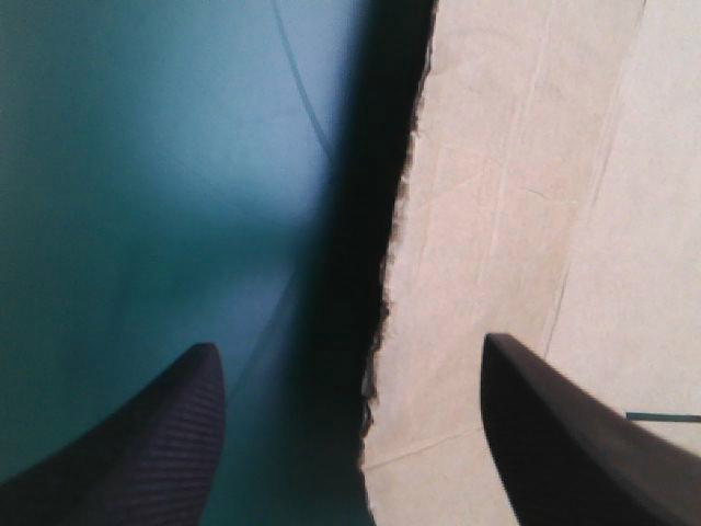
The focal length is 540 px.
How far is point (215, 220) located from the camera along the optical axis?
16.2 cm

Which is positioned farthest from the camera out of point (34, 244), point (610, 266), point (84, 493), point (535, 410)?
point (610, 266)

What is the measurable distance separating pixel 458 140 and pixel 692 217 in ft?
0.456

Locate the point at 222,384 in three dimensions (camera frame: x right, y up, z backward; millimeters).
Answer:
(-27, -32, -118)

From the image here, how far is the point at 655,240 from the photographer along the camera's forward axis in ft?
0.768

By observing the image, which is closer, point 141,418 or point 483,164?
point 141,418

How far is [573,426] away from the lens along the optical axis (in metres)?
0.080

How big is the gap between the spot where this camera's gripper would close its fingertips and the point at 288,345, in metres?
0.064

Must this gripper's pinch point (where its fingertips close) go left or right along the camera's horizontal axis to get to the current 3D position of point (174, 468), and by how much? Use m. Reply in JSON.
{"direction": "left", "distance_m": 0.030}

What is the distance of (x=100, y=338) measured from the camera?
157 millimetres

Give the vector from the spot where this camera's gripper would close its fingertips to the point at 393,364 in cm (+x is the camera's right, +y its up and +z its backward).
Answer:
(1.3, -0.7, -4.1)

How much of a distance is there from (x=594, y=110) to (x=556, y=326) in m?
0.086

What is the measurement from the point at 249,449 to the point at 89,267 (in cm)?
8.0

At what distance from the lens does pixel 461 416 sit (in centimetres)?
18.7

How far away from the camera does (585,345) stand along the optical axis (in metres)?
0.232

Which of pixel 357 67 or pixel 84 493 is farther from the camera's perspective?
pixel 357 67

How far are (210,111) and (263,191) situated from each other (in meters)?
0.028

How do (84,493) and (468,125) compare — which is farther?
(468,125)

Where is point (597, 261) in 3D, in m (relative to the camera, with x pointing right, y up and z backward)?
(0.103, -0.010, -0.224)

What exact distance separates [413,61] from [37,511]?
0.505ft

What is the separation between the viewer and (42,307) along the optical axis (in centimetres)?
15.0

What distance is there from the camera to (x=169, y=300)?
0.162m

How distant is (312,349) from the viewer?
18.3cm

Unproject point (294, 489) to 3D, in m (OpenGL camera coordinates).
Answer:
(-0.018, -0.089, -0.192)

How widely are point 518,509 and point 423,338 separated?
0.232 feet

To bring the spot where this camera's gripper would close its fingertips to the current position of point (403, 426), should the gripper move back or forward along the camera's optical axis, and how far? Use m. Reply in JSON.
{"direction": "forward", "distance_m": 0.049}

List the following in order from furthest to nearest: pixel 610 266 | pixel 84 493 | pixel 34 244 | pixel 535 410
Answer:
pixel 610 266 → pixel 34 244 → pixel 535 410 → pixel 84 493
